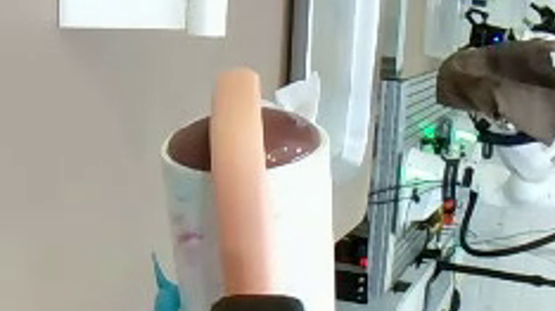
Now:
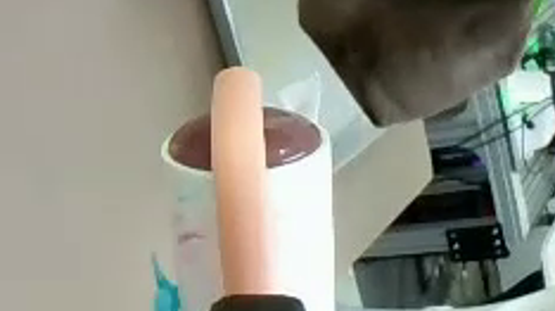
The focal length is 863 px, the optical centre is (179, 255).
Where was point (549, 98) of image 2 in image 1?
[439, 181]
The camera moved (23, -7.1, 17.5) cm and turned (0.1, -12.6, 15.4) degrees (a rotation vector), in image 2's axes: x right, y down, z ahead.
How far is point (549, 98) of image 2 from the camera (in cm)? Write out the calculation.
In image 1: (439, 181)
Lens distortion: too large to triangulate
Depth by eye ≈ 190.2 cm
